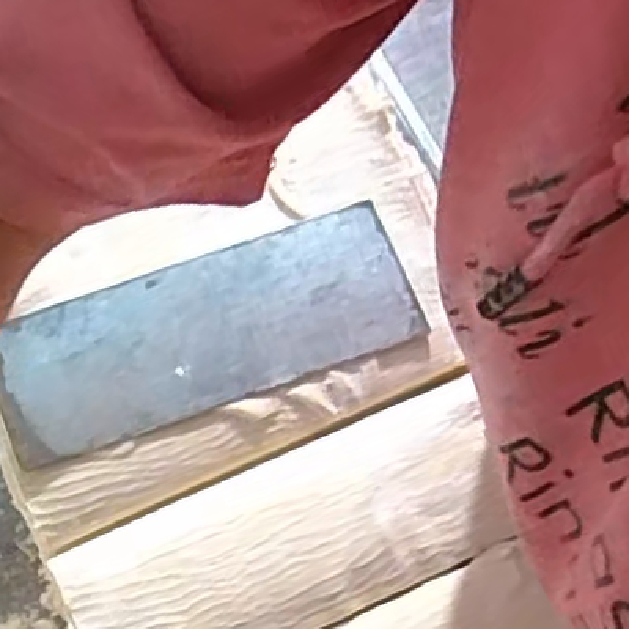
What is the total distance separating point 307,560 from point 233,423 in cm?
7.1

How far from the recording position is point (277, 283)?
0.471m

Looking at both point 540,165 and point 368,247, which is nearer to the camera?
point 540,165

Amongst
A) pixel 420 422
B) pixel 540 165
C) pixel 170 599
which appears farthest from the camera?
pixel 420 422

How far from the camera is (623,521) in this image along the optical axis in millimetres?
259

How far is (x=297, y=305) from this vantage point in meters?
0.467

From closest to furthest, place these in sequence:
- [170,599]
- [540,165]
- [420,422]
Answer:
[540,165] → [170,599] → [420,422]

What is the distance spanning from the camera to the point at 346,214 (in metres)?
0.490

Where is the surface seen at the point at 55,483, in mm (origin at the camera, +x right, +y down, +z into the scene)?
(-116, 75, 422)

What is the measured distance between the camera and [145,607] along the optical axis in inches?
15.81

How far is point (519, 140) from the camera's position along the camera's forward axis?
0.244 meters

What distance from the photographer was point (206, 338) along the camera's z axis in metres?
0.455

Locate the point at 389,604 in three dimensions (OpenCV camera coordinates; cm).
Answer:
(3.3, 12.7, 42.1)

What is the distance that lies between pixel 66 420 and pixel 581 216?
26.5cm

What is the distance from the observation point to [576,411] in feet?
0.947

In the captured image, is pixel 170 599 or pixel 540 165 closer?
pixel 540 165

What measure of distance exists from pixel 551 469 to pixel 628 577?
5.0cm

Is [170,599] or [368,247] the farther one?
[368,247]

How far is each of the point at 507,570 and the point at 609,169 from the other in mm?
242

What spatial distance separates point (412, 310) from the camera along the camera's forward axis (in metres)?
0.472

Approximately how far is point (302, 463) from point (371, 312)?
0.079 m

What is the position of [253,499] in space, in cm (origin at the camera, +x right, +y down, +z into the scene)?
(-2.7, 8.3, 43.1)

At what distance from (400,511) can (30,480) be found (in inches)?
6.55
